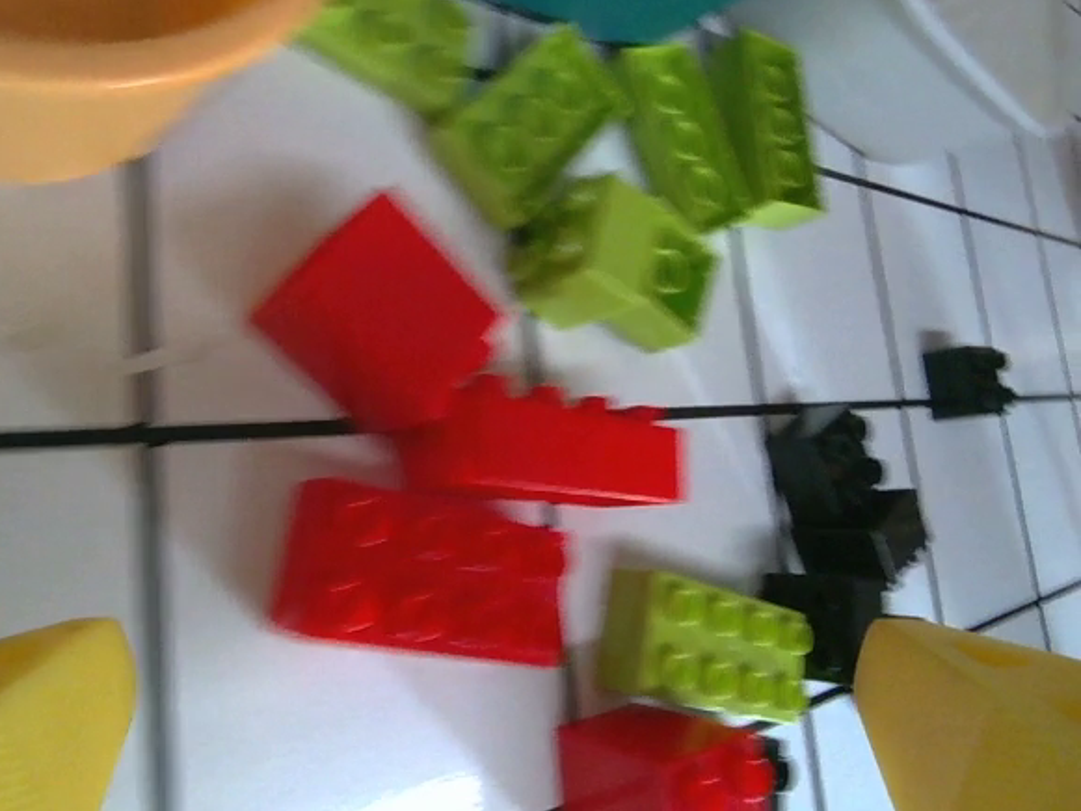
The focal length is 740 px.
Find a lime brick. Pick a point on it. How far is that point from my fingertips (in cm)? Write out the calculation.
Where the fingertips would meet: pixel (493, 655), depth: about 9.4 cm
Lime brick: pixel (709, 642), depth: about 19.6 cm
Forward = object depth - fingertip depth = 19.6 - 9.4 = 10.2 cm
Right of the fingertips: about 5.9 cm
Down from the fingertips: about 3.4 cm
Total distance = sqrt(forward^2 + right^2 + down^2) = sqrt(10.2^2 + 5.9^2 + 3.4^2) = 12.3 cm
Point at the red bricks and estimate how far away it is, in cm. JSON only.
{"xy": [421, 570], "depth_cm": 15.0}
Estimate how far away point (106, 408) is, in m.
0.142
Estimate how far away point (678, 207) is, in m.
0.236
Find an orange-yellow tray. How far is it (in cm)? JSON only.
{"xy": [58, 49], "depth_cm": 8.5}
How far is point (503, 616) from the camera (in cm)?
15.8
